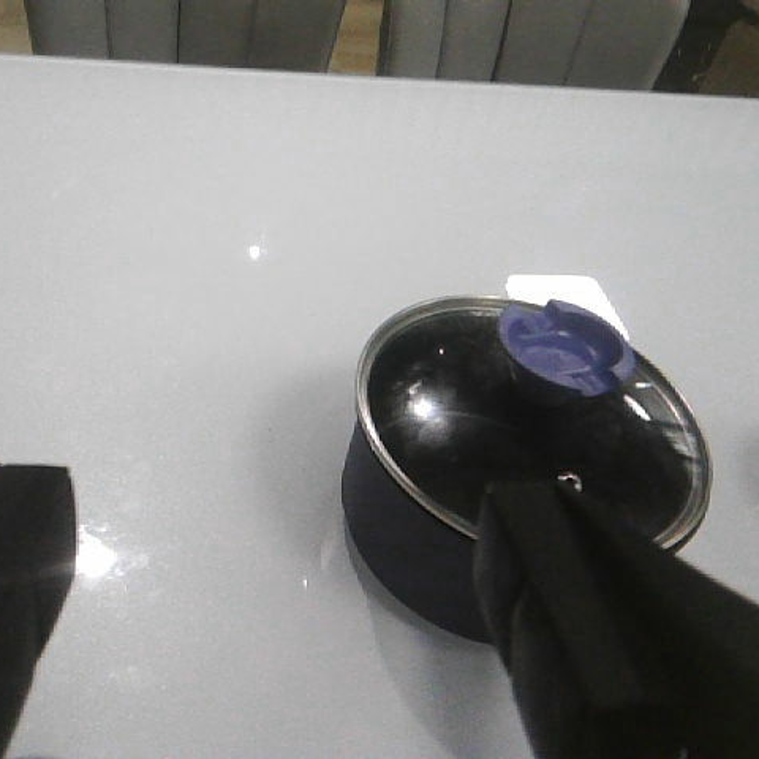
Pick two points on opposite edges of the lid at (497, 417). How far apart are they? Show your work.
Actual size ≈ 17.1 cm
Edge pixels: (359, 409), (698, 429)
Apparent size = sqrt((698 - 359)^2 + (429 - 409)^2) = 340 px
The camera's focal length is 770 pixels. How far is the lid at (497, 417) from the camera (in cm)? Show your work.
Depth = focal length * actual size / apparent size = 770 * 17.1 / 340 = 38.7 cm
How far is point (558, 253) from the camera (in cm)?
64.8
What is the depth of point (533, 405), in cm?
36.2
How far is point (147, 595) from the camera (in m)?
0.386
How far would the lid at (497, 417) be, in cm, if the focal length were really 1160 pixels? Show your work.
Depth = focal length * actual size / apparent size = 1160 * 17.1 / 340 = 58.3 cm
